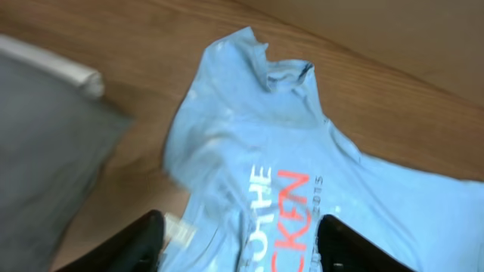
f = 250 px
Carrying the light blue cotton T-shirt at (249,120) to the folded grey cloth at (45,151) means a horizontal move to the left in the frame.
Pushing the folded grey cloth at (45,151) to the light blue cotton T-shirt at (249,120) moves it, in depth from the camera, farther
